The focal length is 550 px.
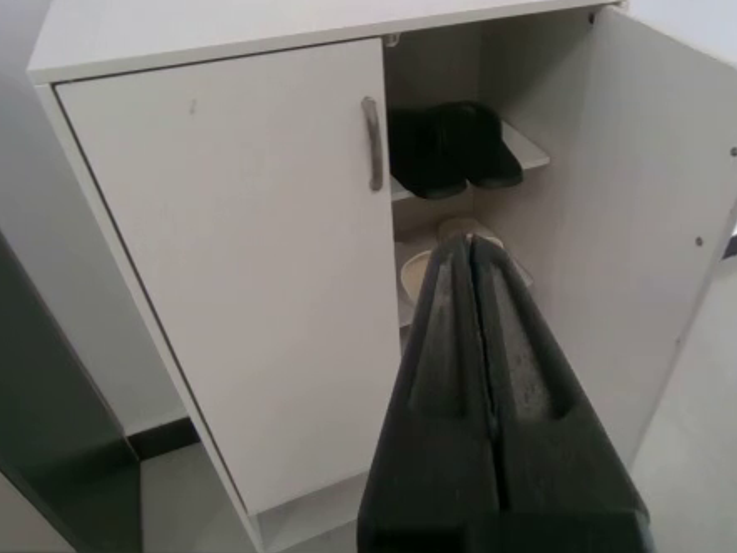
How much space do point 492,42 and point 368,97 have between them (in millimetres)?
340

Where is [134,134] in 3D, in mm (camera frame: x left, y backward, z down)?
(162, -407, -100)

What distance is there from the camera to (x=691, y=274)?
48.4cm

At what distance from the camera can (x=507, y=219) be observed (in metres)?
0.793

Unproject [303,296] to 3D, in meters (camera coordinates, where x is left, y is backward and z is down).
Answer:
(0.062, -0.556, 0.020)

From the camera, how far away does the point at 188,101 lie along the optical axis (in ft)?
1.328

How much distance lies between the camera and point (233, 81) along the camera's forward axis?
0.406 metres

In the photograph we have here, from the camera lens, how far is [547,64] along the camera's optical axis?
0.598 m

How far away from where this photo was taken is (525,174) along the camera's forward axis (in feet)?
2.305

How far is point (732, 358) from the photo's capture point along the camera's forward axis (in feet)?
3.401

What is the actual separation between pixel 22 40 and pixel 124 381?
50.5 cm

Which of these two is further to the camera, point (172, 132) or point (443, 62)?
point (443, 62)

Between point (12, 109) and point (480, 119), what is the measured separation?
513 mm

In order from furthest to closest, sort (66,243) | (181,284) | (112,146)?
(66,243) → (181,284) → (112,146)

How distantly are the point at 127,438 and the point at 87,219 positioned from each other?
41.7 cm

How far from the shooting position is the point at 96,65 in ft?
1.225

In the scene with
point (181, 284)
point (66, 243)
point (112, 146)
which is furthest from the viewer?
point (66, 243)

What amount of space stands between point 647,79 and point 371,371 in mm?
424

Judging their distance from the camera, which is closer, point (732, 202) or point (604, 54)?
point (732, 202)

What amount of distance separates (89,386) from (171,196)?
53.3 centimetres

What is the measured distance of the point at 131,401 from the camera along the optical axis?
92.8cm

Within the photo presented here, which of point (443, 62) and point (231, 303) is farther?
point (443, 62)

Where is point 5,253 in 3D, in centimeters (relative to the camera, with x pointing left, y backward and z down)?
(42.4, -69.9, -2.8)
